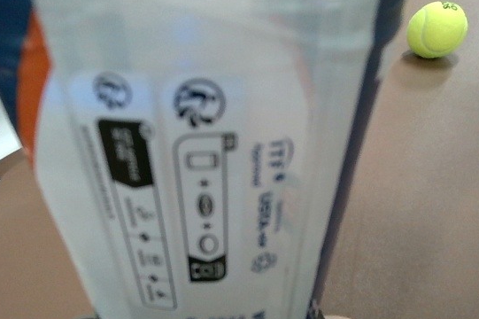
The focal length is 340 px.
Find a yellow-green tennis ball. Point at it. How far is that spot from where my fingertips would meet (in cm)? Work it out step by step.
Where the fingertips would meet: pixel (217, 306), depth ≈ 16.4 cm
Yellow-green tennis ball: pixel (437, 28), depth ≈ 40.1 cm
Forward = object depth − fingertip depth = 40.1 − 16.4 = 23.7 cm
Right of the fingertips ≈ 24.4 cm
Down from the fingertips ≈ -23.6 cm
Total distance = √(forward² + right² + down²) = √(23.7² + 24.4² + (-23.6)²) = 41.4 cm
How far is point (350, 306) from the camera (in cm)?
22.2
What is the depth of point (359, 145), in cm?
6.6
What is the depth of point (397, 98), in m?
0.390
